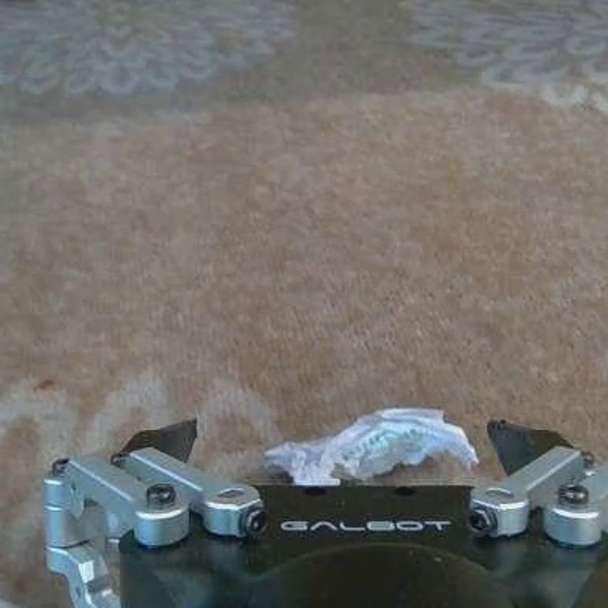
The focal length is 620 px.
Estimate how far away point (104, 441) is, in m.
0.246
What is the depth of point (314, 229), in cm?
35.2
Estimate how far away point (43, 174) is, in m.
0.389
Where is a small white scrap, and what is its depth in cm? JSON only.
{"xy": [389, 437], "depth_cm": 23.3}
